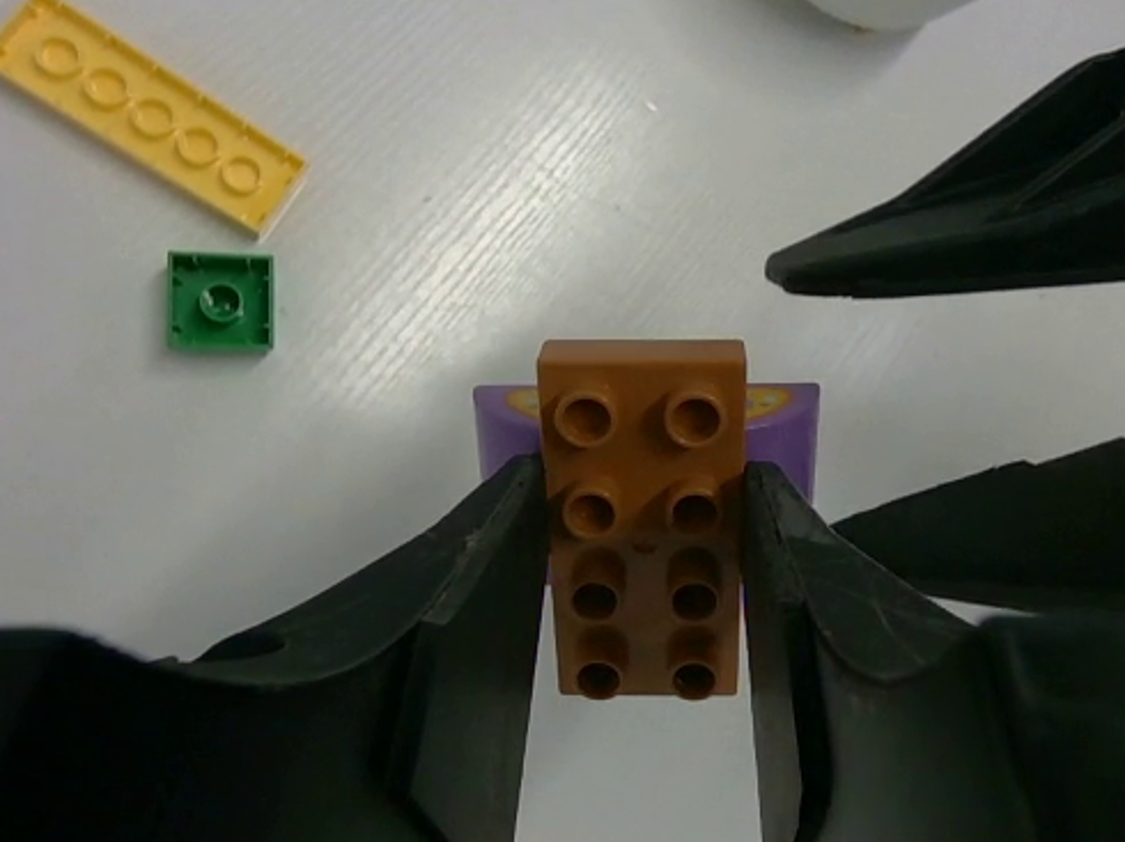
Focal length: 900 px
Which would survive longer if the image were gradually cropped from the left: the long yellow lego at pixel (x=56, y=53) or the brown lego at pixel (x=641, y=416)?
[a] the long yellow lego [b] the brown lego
[b] the brown lego
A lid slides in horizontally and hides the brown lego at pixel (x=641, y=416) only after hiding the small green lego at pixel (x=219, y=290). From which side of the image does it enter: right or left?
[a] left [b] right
[a] left
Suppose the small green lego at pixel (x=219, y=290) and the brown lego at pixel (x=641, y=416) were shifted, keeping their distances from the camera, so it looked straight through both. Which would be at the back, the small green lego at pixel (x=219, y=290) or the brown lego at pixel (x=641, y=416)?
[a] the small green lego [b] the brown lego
[a] the small green lego
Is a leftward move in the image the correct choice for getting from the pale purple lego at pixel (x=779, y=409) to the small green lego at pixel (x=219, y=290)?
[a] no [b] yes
[b] yes
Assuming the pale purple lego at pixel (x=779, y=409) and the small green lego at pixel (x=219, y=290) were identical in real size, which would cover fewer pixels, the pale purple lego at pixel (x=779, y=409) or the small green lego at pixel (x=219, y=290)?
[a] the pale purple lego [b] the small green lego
[b] the small green lego
